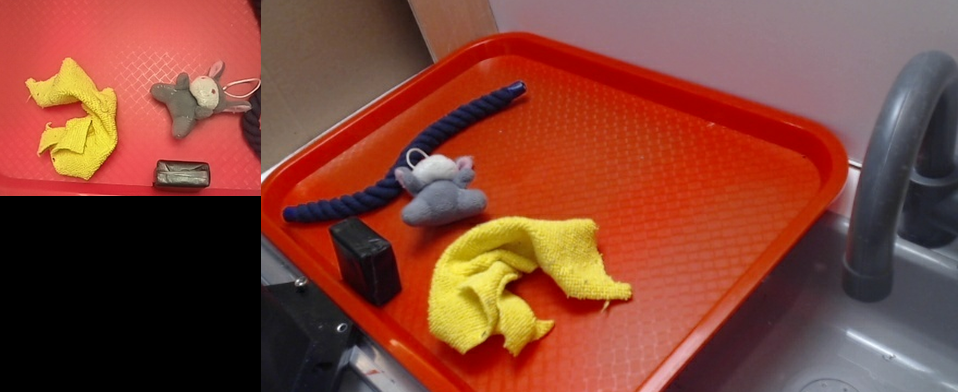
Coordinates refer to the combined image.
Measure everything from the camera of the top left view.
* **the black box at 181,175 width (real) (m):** 0.022
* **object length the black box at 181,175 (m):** 0.048
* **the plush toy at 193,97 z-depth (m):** 0.258
